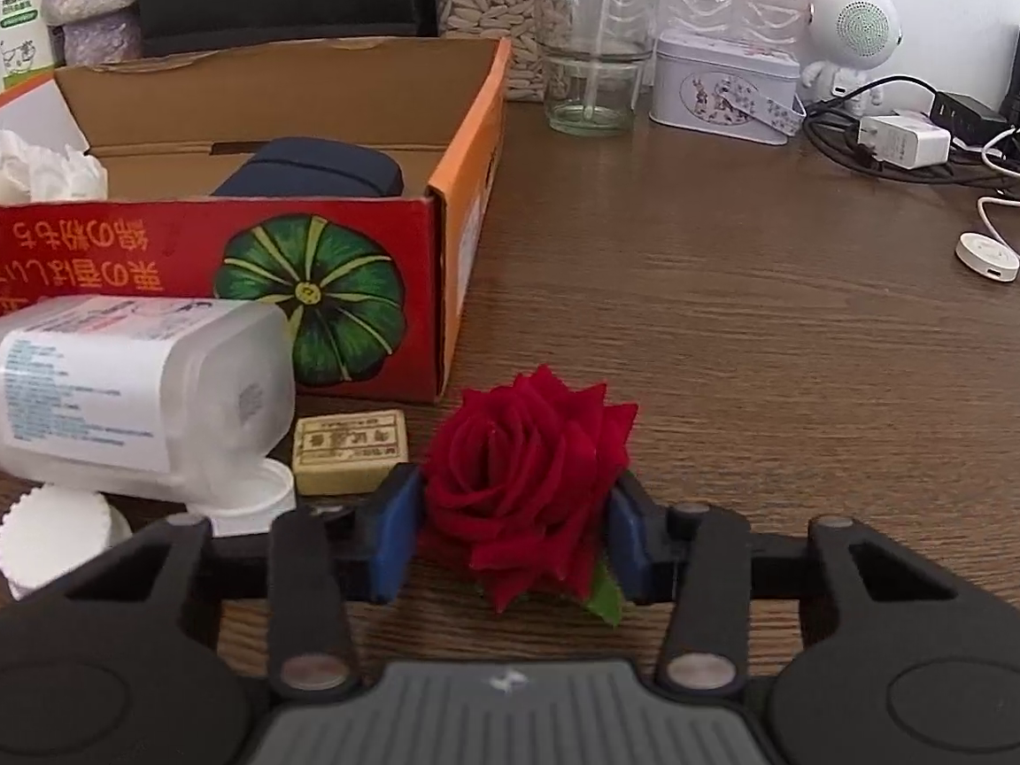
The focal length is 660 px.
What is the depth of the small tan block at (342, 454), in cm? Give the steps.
Real span ≈ 3.2 cm
Opposite edges: (291, 459), (408, 449)
Apparent span = sqrt((408 - 291)^2 + (459 - 449)^2) = 117 px
Depth = focal length * real span / apparent span = 660 * 3.2 / 117 = 18.1 cm
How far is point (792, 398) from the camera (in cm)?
21.4
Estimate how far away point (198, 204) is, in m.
0.163
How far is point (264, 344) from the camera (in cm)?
17.0
